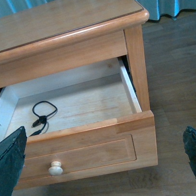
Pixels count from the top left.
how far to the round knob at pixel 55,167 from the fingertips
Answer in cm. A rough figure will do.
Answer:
27
